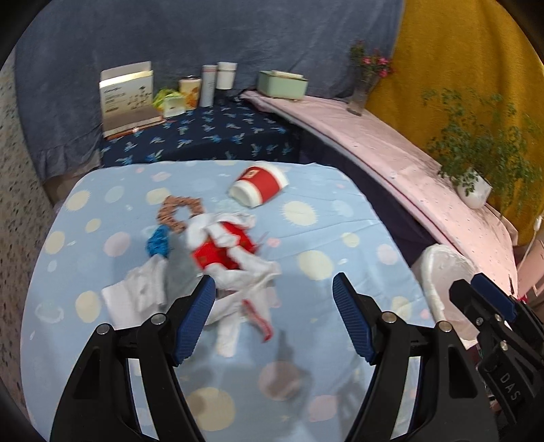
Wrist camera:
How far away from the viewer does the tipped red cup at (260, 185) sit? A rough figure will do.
34 centimeters.

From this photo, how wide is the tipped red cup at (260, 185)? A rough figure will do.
10 centimeters.

